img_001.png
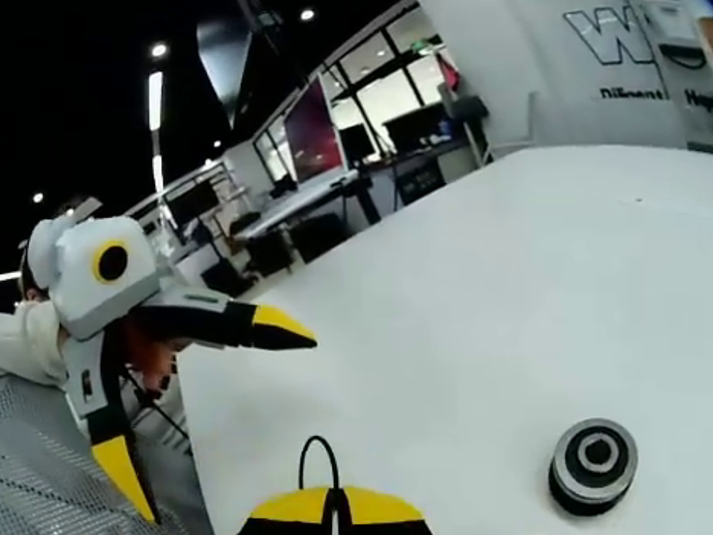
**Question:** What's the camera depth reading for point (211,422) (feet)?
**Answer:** 0.8ft

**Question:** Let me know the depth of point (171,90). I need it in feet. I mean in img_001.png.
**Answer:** 8.9ft

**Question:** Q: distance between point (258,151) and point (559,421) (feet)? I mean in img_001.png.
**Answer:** 17.4ft

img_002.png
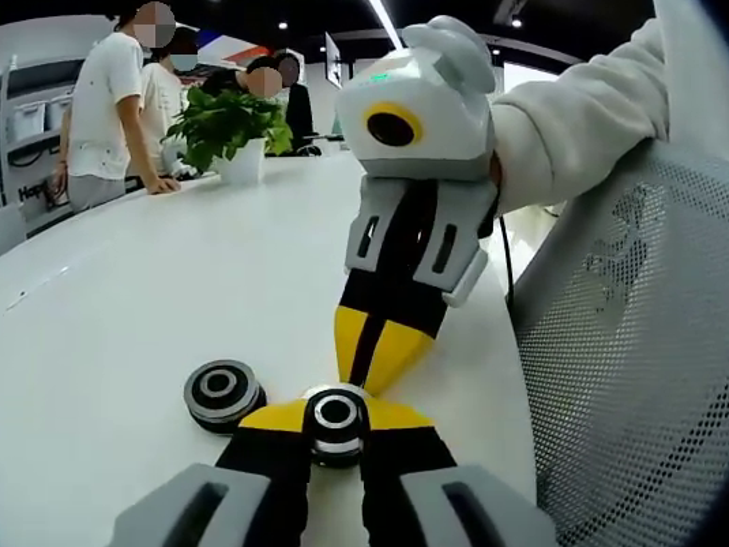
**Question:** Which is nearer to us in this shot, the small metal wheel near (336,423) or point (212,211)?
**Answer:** the small metal wheel near (336,423)

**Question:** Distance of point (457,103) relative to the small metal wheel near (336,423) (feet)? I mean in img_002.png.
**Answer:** 0.5ft

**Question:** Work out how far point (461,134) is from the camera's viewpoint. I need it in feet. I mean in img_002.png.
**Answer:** 0.4ft

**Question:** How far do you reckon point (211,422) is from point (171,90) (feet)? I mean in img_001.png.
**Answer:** 12.2ft

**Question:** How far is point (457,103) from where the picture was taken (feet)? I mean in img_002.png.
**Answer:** 0.3ft

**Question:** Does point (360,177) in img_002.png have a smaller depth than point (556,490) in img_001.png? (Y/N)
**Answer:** N

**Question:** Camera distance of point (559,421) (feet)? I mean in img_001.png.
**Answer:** 0.4ft

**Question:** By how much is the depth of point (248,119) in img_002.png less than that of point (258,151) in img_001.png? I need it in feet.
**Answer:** 13.7ft

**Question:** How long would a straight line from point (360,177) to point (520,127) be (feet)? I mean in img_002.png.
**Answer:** 2.2ft

